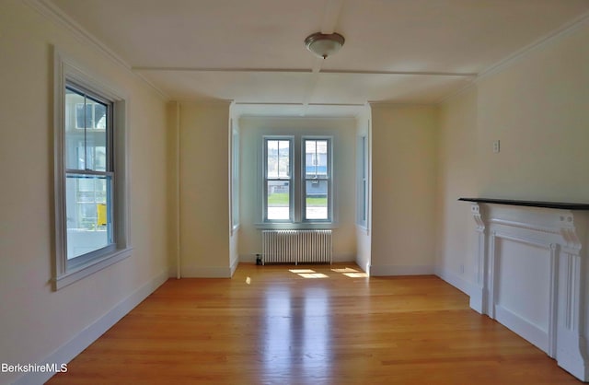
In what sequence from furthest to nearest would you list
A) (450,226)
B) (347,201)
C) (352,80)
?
(347,201) > (450,226) > (352,80)

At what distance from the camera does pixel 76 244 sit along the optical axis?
7.96ft

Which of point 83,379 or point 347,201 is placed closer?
point 83,379

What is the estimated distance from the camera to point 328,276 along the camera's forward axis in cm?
431

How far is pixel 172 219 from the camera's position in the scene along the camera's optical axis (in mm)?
4195

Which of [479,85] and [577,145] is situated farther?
[479,85]

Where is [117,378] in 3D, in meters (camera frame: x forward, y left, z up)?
(2.02, 1.24, -1.29)

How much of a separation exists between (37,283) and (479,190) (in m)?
4.00

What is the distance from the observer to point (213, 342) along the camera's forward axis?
249cm

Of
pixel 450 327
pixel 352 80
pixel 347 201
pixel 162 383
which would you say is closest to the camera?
pixel 162 383

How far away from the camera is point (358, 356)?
2277mm

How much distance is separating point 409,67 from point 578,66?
1287 millimetres

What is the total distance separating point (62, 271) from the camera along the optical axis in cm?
211

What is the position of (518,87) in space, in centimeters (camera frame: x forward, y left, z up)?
(268, -207, 96)

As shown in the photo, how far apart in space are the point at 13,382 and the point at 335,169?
14.5ft

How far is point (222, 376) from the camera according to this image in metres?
2.05

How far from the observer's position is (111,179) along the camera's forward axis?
9.68 ft

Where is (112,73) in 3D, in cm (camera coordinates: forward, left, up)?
(279, 174, 114)

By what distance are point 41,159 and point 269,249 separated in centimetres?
346

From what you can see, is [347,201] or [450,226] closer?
[450,226]

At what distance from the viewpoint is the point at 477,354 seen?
7.62ft

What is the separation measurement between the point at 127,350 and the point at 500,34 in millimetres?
3958

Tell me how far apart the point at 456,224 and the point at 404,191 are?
84cm
